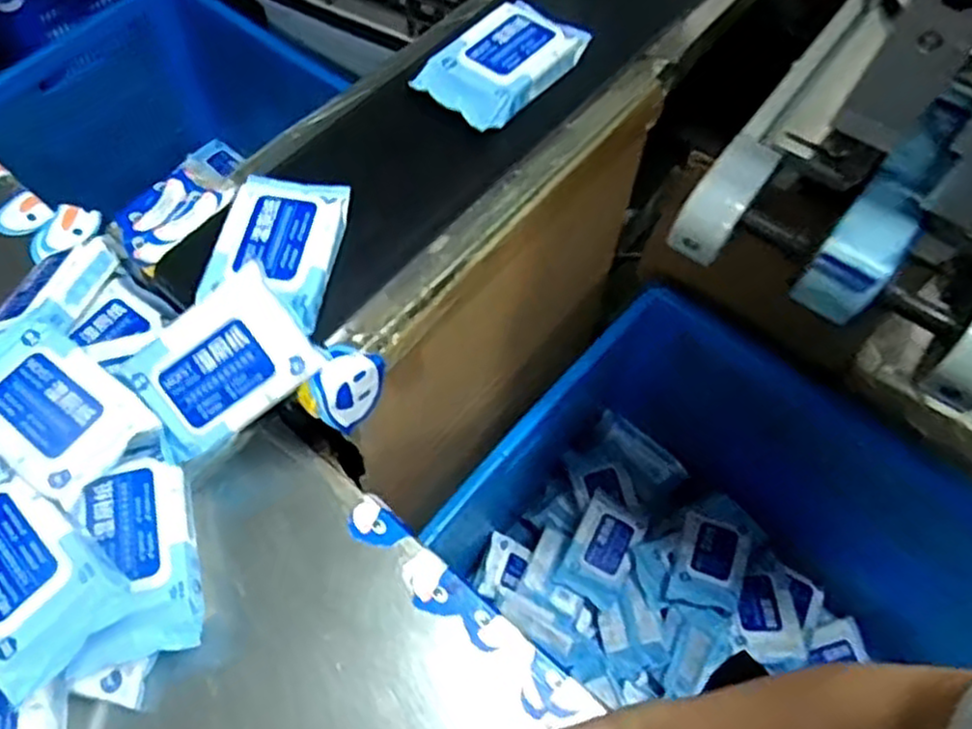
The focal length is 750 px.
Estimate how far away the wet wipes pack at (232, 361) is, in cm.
62.4
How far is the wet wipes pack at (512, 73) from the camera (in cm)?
81.9
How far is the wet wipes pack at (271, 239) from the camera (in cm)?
68.7
